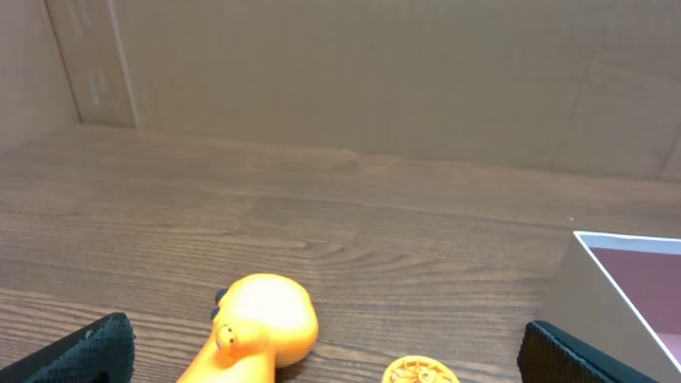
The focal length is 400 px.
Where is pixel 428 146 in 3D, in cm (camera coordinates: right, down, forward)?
(13.1, -6.8, 60.1)

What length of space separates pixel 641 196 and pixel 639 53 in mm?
186

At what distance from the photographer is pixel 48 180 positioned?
1.625 feet

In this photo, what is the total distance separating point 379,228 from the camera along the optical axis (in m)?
0.44

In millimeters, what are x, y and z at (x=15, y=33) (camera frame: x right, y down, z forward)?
(-459, -223, 544)

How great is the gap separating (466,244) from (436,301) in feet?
0.33

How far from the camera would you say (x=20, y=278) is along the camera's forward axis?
1.122 feet

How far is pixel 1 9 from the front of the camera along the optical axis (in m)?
0.52

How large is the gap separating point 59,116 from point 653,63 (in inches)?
34.18

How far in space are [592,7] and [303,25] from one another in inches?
14.17

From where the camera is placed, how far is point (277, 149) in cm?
60.9

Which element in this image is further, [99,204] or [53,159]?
[53,159]

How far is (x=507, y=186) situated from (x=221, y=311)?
428 mm

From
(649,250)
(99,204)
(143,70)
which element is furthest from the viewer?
(143,70)

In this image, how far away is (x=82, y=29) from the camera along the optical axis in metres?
0.58

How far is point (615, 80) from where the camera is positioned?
0.52 metres

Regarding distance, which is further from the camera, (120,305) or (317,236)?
(317,236)

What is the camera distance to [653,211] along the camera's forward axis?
0.50 m

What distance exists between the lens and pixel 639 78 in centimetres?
52.0

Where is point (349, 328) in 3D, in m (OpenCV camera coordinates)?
(0.007, 0.108, 0.314)

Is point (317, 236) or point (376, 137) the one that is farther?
point (376, 137)

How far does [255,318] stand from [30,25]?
0.60 m

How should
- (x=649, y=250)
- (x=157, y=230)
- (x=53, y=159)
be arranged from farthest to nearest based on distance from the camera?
(x=53, y=159) → (x=157, y=230) → (x=649, y=250)
